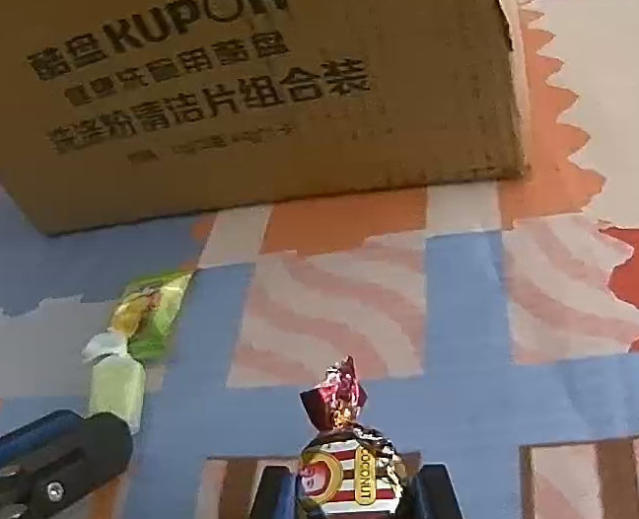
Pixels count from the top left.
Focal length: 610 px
how far away is point (287, 384) from the camera in this shot
[m] A rough figure will do. Format: JSON
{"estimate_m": 0.18}
What is the distance between point (16, 78) and point (539, 8), measured point to point in m? A rough figure will do. Format: JSON
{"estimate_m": 0.26}
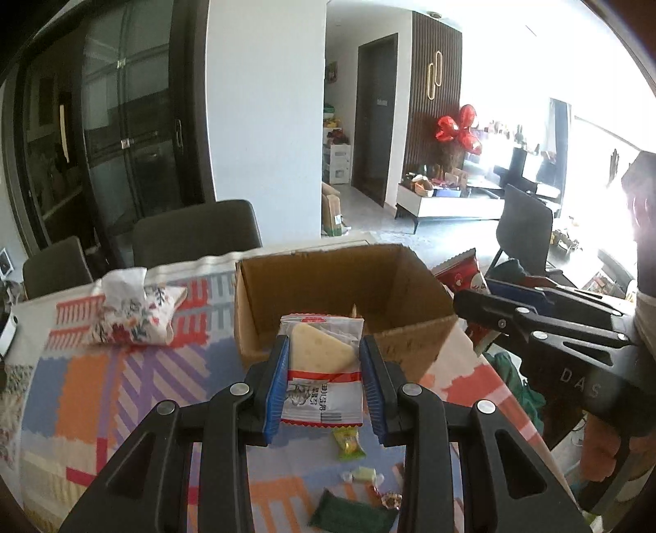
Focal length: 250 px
how far away is point (227, 451) from the camera in this shot
[m] A rough figure will do. Format: JSON
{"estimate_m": 0.05}
What is the distance between point (255, 89) and point (297, 181), measured point to point in m? A rough figure will do. Format: JSON
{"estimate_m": 0.57}
